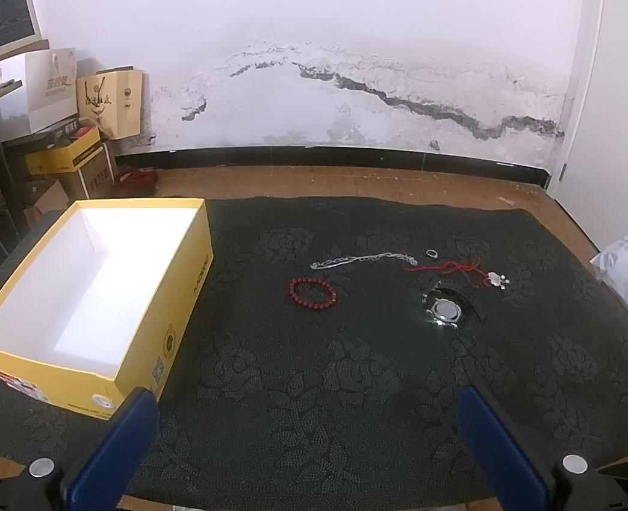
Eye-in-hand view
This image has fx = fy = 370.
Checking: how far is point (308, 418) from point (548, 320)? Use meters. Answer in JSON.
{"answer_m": 0.404}

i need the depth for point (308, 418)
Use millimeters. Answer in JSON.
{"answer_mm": 373}

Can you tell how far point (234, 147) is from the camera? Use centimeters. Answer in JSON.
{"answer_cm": 180.7}

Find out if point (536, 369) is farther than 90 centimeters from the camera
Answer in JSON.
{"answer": false}

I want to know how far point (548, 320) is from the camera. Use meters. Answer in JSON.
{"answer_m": 0.495}

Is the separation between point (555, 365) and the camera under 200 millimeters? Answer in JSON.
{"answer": false}

